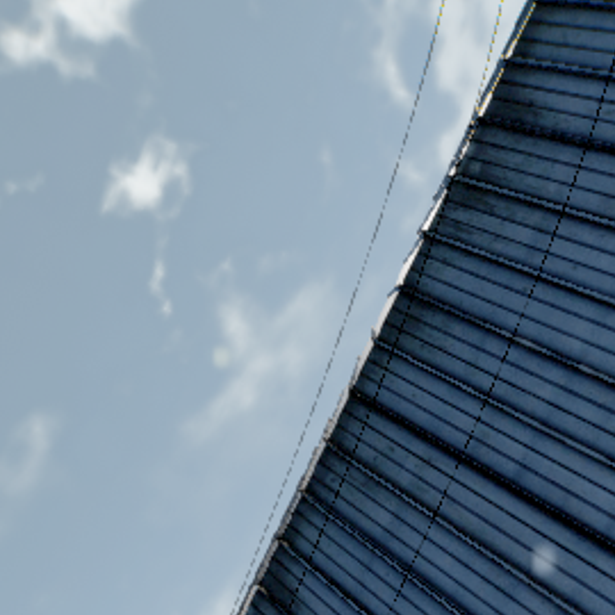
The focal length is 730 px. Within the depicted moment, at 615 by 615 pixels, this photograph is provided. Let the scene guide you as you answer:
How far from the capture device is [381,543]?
649 inches

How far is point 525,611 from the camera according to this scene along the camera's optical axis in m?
13.7

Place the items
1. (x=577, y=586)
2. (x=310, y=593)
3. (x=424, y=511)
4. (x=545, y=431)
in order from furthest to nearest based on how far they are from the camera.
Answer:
(x=310, y=593)
(x=424, y=511)
(x=545, y=431)
(x=577, y=586)

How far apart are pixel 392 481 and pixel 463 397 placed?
2644 millimetres

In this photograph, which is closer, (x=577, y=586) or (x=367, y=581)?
(x=577, y=586)

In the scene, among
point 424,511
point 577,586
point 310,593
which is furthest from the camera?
point 310,593

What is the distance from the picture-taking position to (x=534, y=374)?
15.3 meters

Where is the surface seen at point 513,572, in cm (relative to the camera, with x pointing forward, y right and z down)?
(1405, 428, 547)

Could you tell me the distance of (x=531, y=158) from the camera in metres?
16.9

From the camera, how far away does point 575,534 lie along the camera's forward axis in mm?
13595

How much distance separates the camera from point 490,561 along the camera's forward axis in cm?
1457

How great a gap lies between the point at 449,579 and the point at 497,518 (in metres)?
1.78

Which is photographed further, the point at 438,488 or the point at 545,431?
the point at 438,488

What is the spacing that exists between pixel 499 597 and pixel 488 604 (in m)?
0.31

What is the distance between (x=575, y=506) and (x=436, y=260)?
683cm

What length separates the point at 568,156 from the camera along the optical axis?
643 inches

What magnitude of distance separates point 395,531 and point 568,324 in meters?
6.08

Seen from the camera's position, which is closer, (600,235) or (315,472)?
(600,235)

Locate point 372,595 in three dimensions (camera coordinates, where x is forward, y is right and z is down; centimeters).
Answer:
(1621, 155, 681)

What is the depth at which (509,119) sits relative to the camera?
17.7 meters

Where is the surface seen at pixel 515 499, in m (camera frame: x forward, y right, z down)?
(14.63, 4.43, 4.07)

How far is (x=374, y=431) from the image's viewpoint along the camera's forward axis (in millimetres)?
17576

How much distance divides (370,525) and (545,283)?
686 centimetres
